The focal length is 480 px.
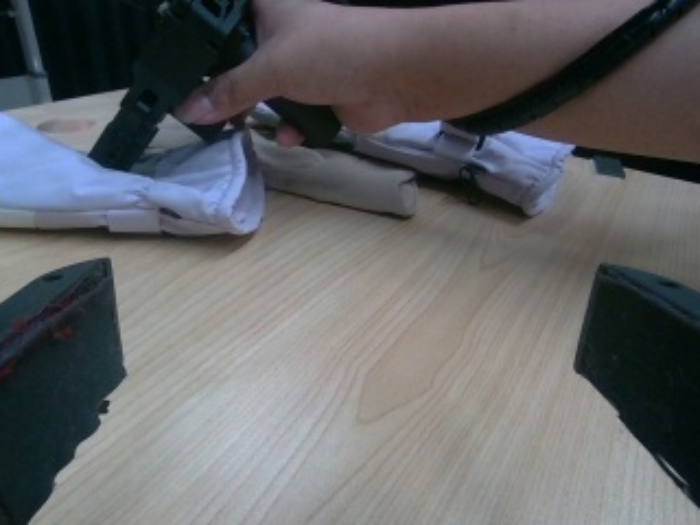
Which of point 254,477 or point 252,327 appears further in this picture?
point 252,327

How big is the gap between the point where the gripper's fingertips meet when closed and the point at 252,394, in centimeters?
7.6

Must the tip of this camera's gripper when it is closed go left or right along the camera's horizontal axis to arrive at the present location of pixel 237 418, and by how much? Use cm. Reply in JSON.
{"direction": "left", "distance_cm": 3.7}

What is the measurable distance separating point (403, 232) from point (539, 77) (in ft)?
0.351

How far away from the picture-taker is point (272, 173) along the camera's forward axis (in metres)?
0.327

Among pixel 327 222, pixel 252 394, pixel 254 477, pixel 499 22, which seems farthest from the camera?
pixel 327 222

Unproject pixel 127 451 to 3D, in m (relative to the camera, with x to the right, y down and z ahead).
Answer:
(-0.070, 0.060, 0.144)

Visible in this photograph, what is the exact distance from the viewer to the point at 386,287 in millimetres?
237

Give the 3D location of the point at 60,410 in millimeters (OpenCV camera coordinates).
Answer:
(-45, 23, 70)

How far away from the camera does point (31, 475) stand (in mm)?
63

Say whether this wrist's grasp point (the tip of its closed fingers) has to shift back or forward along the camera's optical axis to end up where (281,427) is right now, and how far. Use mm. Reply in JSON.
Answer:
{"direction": "forward", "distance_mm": 45}

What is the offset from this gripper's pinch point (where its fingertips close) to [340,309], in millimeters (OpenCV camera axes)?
(-3, 14, 104)

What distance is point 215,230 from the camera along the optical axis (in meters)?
0.247

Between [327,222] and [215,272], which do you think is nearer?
[215,272]

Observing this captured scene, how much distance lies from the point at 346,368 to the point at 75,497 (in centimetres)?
10.0

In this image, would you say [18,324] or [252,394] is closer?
[18,324]

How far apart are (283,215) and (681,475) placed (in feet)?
0.802

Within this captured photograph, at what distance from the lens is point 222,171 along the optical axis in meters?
0.258

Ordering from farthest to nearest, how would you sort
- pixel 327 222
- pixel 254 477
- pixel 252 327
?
1. pixel 327 222
2. pixel 252 327
3. pixel 254 477

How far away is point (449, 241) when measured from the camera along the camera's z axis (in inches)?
11.13

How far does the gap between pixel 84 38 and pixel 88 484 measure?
1149 millimetres

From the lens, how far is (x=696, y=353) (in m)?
0.071

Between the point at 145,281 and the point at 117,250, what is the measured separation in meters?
0.035

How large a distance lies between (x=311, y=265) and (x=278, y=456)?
11.5 centimetres

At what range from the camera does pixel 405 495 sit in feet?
0.470

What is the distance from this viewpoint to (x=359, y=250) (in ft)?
0.870

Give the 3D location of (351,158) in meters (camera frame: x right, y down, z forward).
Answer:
(0.000, -0.076, 0.351)
